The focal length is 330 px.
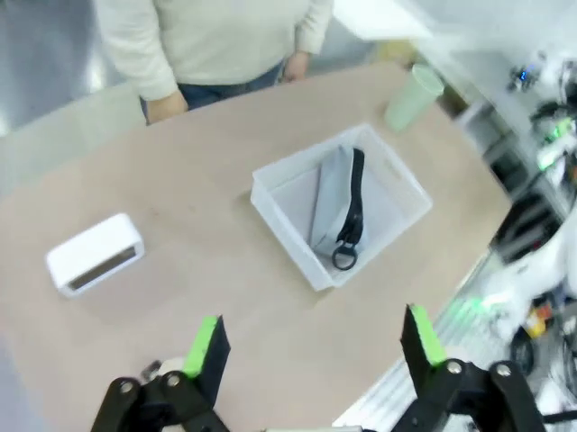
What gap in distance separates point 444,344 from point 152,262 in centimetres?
69.2

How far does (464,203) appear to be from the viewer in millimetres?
751

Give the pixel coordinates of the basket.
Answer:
(279, 211)

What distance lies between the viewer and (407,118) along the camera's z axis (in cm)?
73.1

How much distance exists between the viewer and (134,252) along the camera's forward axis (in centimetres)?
41.8

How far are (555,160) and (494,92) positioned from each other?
527 mm

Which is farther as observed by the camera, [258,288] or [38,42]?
[38,42]

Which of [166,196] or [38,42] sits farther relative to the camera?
[38,42]

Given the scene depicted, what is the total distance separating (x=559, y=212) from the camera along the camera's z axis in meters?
1.40

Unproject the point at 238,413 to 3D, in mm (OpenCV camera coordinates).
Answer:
(-70, 269, 399)

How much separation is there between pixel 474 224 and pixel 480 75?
3.876 feet

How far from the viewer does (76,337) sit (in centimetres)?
36.6

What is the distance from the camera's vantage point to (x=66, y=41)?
148.7 centimetres

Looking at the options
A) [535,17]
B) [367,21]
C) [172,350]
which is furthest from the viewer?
[535,17]

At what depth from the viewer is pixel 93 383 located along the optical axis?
34.7cm

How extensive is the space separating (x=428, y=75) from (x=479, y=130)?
1669 millimetres

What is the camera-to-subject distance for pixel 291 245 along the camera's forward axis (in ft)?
1.64

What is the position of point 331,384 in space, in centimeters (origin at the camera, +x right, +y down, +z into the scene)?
(6.6, 25.3, 46.0)
